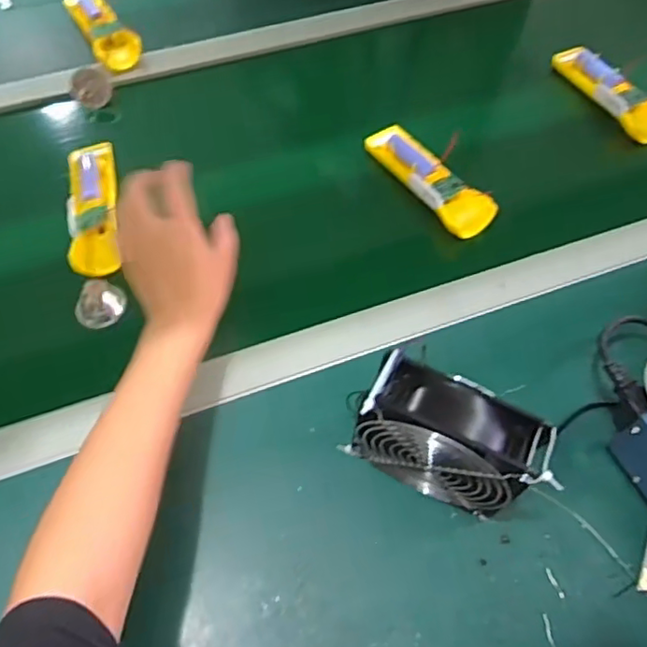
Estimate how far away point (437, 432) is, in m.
0.41
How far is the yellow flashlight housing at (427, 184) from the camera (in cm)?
63.6
